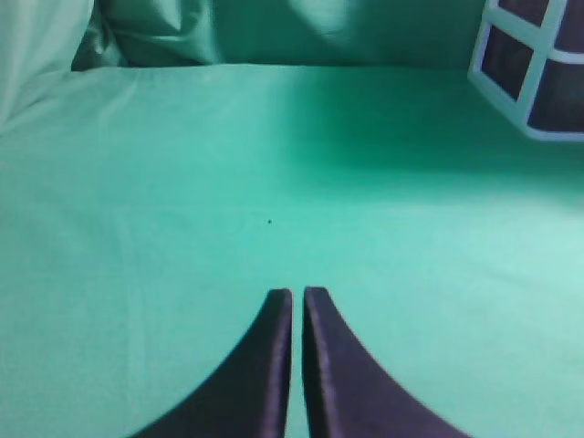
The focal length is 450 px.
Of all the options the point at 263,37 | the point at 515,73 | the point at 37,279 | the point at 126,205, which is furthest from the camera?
the point at 263,37

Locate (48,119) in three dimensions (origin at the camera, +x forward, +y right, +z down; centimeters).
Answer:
(55.1, -29.6, -10.2)

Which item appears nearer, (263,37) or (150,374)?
(150,374)

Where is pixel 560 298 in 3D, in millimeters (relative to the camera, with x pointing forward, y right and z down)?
(324, 192, 68)

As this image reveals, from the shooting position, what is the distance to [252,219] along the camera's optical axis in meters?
0.398

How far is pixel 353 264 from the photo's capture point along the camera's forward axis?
35.1cm

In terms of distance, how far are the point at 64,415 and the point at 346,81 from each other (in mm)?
567

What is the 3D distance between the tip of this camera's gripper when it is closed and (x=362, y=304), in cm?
20.6

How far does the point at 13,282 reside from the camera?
1.082 ft

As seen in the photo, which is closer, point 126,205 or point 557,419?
point 557,419

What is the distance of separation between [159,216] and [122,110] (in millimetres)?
244

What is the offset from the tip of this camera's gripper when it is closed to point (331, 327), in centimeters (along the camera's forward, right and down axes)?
(-2.7, 0.6, -0.6)

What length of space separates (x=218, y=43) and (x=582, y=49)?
0.482 metres

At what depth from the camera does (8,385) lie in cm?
26.3

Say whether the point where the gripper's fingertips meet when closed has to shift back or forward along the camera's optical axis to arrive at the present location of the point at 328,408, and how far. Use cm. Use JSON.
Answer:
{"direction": "back", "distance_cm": 5.4}

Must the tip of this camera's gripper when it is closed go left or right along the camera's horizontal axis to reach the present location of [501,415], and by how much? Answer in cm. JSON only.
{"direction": "right", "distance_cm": 11.4}

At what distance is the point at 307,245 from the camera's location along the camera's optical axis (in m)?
0.369

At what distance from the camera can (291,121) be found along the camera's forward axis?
22.15 inches

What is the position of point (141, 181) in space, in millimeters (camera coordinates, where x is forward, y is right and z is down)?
(446, -149, -23)

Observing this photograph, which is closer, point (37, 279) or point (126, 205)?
point (37, 279)

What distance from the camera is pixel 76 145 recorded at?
0.502 m

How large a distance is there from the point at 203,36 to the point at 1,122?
0.304m

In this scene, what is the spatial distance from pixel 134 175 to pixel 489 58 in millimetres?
526

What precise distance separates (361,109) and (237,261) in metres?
0.328

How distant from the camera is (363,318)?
308 millimetres

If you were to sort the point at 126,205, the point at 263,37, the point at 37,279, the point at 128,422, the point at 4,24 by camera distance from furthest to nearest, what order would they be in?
the point at 263,37 → the point at 4,24 → the point at 126,205 → the point at 37,279 → the point at 128,422

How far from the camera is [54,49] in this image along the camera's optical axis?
591mm
